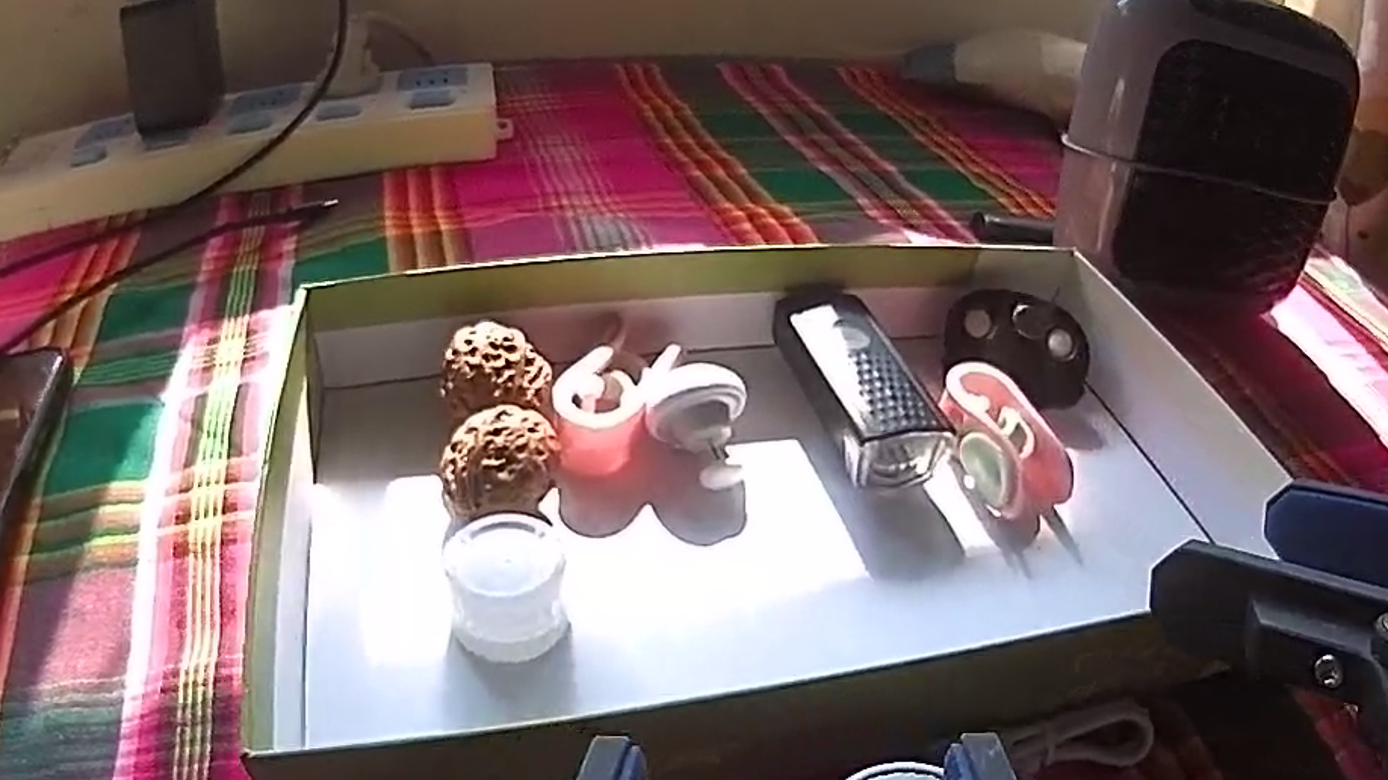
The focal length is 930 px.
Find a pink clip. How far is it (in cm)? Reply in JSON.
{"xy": [1016, 469], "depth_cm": 24.0}
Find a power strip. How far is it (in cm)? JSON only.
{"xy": [436, 114], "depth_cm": 35.0}
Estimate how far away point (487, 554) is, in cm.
18.6
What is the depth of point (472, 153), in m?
0.367
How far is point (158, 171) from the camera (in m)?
0.313
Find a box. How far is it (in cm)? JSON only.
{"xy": [814, 626], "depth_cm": 20.9}
